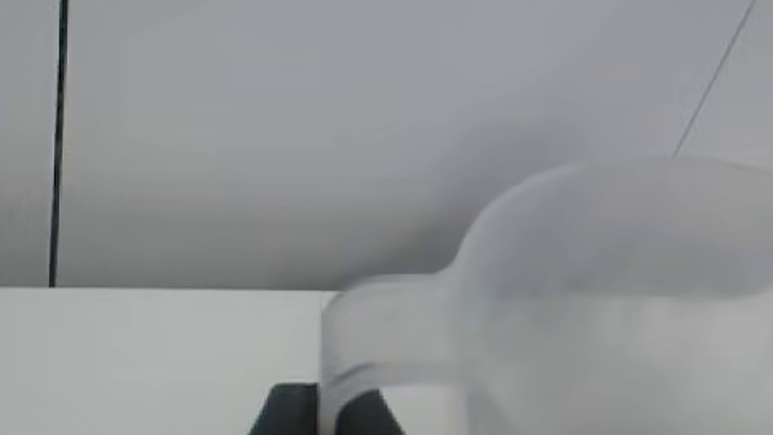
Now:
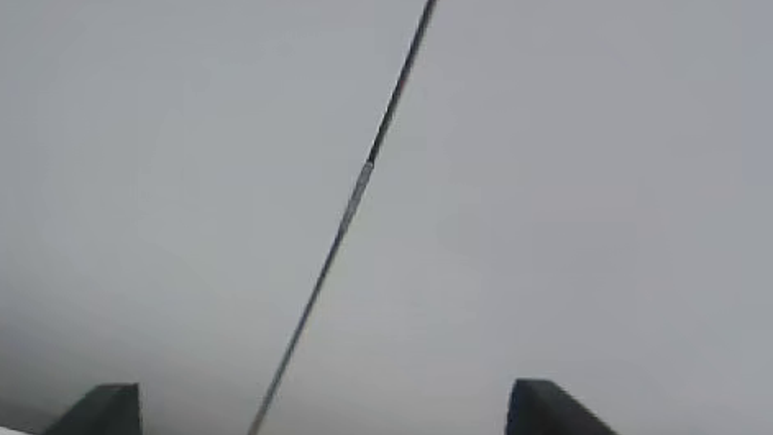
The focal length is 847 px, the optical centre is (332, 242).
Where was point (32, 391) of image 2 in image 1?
out of view
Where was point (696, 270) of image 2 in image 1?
out of view
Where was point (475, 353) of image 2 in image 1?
[230, 86]
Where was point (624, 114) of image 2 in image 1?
out of view
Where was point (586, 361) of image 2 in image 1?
[342, 74]
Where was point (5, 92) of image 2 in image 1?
out of view
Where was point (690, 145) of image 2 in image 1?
out of view
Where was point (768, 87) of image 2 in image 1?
out of view
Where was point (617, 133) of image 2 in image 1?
out of view
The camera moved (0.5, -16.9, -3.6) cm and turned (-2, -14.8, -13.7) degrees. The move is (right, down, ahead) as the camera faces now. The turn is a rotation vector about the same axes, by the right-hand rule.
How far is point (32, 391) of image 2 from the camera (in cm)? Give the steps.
In image 1: out of view, so can't triangulate
Depth ~ 55.7 cm
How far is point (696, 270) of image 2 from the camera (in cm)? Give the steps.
In image 1: out of view, so can't triangulate
Depth ~ 46.1 cm
